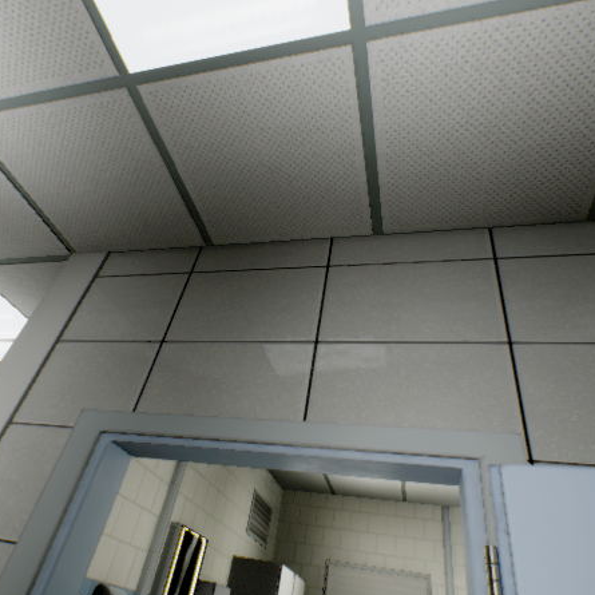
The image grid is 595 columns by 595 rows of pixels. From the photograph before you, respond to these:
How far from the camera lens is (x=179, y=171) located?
222 cm

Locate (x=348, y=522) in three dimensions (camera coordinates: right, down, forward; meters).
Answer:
(0.72, 3.20, 6.00)

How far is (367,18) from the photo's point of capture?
1.58 meters

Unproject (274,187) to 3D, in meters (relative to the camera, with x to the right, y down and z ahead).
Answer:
(-0.12, -0.56, 2.20)

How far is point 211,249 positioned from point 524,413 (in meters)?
1.85

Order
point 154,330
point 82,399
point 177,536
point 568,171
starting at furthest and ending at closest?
point 177,536 > point 154,330 > point 82,399 > point 568,171

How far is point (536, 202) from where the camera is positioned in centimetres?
205

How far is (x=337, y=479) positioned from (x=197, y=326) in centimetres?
429

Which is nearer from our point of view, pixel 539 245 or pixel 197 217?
pixel 539 245

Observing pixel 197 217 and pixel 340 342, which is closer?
pixel 340 342

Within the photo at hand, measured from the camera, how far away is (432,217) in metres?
2.20

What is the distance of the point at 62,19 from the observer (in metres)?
1.73

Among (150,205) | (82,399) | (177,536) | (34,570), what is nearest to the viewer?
(34,570)

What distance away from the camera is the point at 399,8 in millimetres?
1543

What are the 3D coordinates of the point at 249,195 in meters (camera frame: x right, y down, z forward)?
(-0.26, -0.53, 2.27)

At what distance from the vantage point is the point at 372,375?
1809 millimetres

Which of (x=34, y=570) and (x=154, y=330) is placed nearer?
(x=34, y=570)

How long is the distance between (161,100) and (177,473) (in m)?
2.89

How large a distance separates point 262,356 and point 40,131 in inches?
62.5

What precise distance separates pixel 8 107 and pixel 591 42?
249 centimetres

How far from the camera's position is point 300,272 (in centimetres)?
231

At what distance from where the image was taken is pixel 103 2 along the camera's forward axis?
166cm

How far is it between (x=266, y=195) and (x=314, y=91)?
1.97 feet
